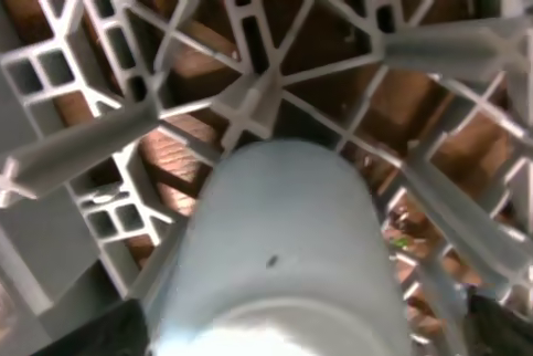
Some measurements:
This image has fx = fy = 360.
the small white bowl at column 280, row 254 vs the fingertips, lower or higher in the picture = higher
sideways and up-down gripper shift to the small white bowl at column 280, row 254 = 0.3 cm left and 2.7 cm up
